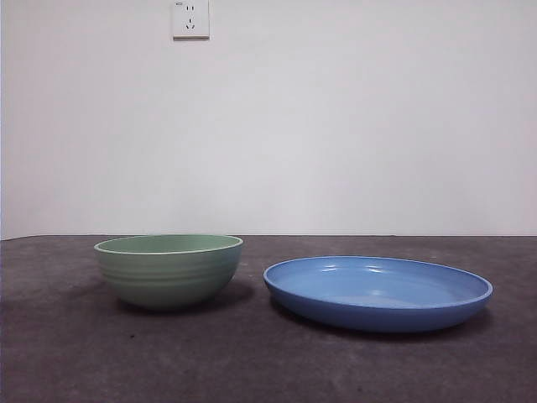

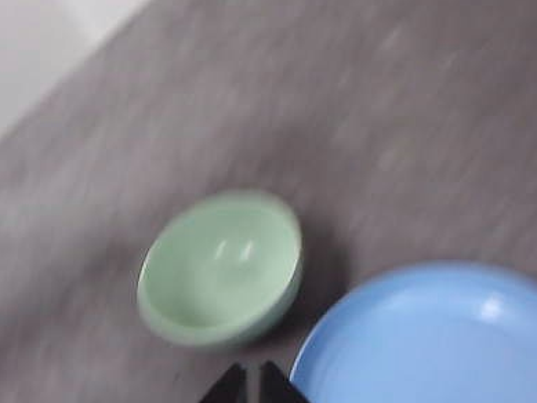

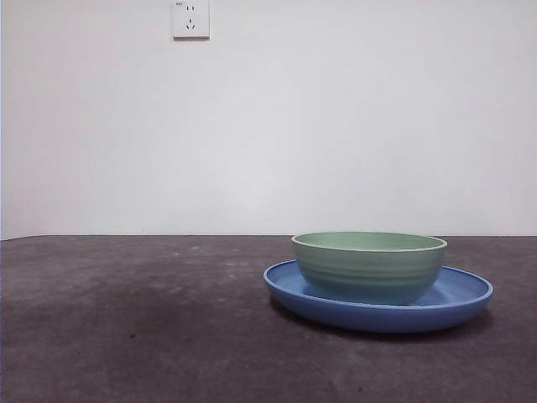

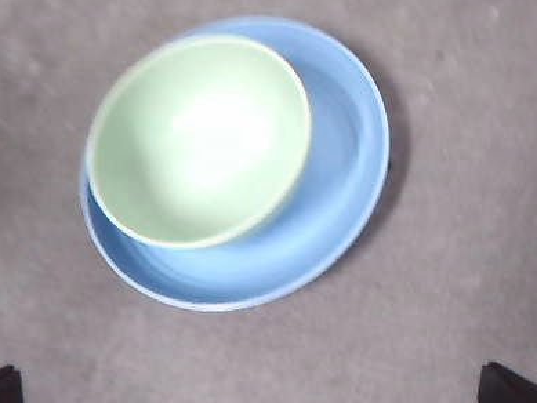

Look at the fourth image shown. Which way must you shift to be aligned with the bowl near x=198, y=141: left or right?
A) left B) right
A
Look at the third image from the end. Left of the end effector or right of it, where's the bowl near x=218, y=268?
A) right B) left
B
